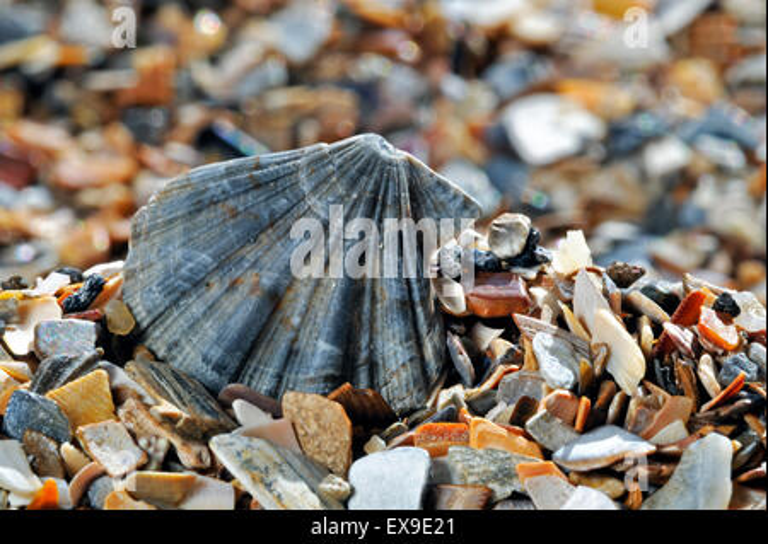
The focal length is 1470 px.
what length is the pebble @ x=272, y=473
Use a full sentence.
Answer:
A ruler laid along the pebble @ x=272, y=473 would read about 1.4 centimeters.
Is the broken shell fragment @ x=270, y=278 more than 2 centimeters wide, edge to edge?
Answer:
yes
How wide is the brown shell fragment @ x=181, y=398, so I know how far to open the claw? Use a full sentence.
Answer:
The brown shell fragment @ x=181, y=398 measures 0.5 centimeters across.
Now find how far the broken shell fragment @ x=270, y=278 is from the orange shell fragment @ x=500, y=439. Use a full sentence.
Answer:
The actual distance between the orange shell fragment @ x=500, y=439 and the broken shell fragment @ x=270, y=278 is close to 3.0 centimeters.
